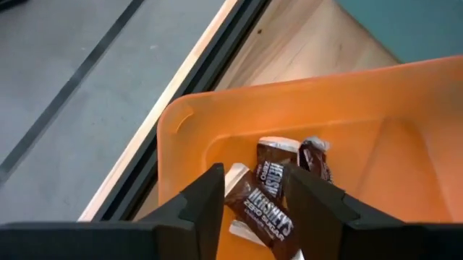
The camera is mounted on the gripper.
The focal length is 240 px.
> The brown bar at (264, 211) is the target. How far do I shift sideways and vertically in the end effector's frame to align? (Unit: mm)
Move the gripper 10mm to the right and 45mm down.
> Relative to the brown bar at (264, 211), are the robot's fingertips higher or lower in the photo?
In the photo, the robot's fingertips appear higher than the brown bar at (264, 211).
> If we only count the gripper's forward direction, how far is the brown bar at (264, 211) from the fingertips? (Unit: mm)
Roughly 29mm ahead of the tips.
